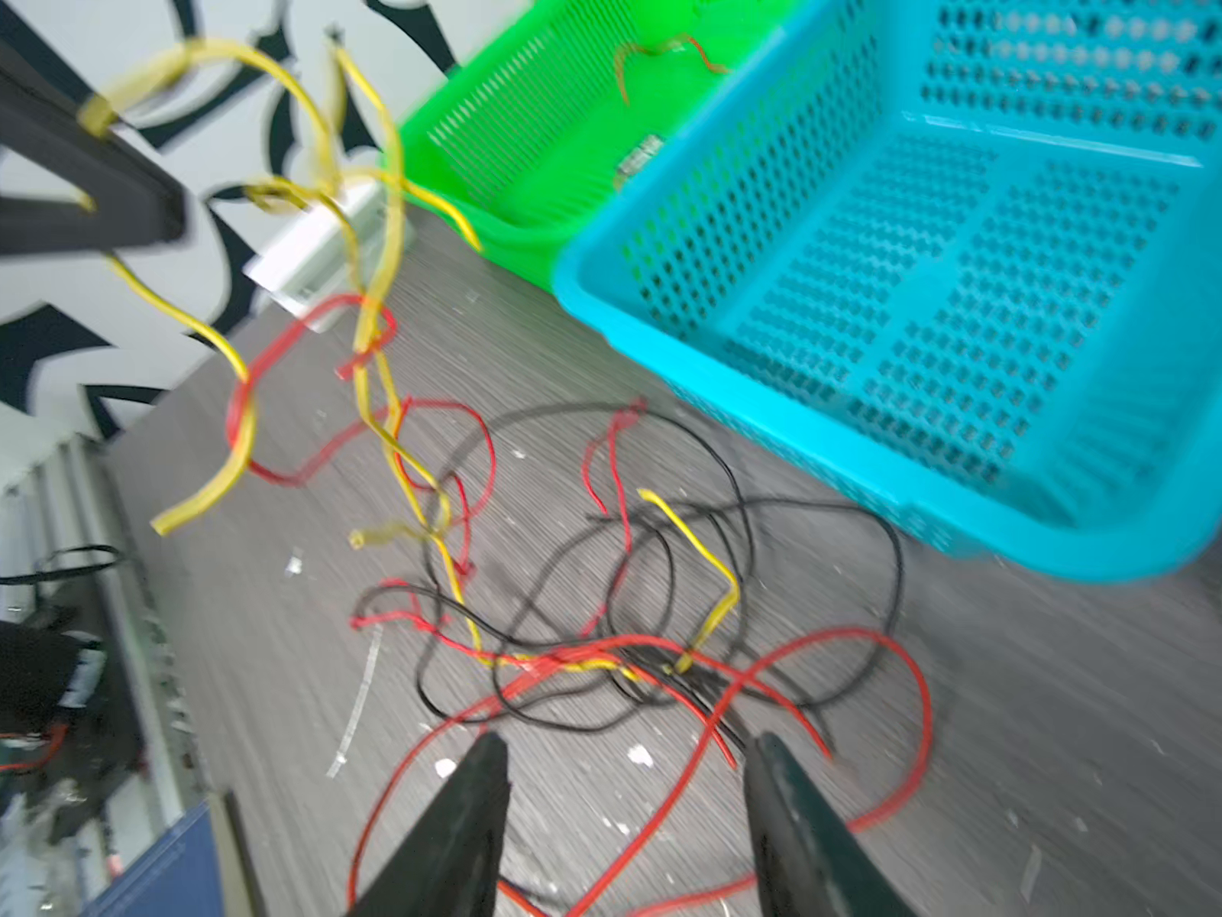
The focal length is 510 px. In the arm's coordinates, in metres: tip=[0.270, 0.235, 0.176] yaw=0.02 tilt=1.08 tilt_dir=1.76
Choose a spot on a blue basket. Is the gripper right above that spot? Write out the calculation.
Blue basket: pixel (980, 256)
Spot straight below the gripper: (749, 801)
Offset right in the picture ≈ 0.169 m
Offset up in the picture ≈ 0.259 m
Picture right, in the arm's axes = (cos(yaw), sin(yaw)) = (cos(0.02), sin(0.02)) = (1.000, 0.020)
Picture up, in the arm's axes = (-sin(yaw), cos(yaw)) = (-0.020, 1.000)
Move = offset right · picture right + offset up · picture up = 0.169 · (1.000, 0.020) + 0.259 · (-0.020, 1.000) = (0.164, 0.262) m
New position = tip + move = (0.270, 0.235) + (0.164, 0.262) = (0.434, 0.497) m
Length of the move = √(0.164² + 0.262²) = 0.309 m
Lined up (within 0.02 m)? 0.309 ≥ 0.02, so no
